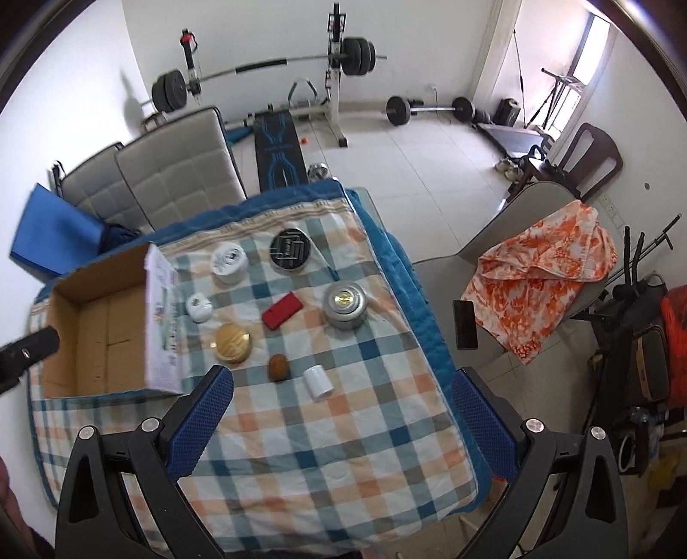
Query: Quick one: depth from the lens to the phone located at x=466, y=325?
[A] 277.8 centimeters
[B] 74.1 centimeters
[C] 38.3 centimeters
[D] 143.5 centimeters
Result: [B]
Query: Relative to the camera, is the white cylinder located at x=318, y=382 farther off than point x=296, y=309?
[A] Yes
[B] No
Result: [B]
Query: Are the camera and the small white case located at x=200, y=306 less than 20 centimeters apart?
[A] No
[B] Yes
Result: [A]
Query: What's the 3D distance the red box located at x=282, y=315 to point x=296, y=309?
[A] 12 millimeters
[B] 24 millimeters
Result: [B]
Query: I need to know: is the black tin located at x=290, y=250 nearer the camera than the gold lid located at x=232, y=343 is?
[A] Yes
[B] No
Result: [B]
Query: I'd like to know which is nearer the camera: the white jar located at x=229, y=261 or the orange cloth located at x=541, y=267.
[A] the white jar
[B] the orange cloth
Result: [A]
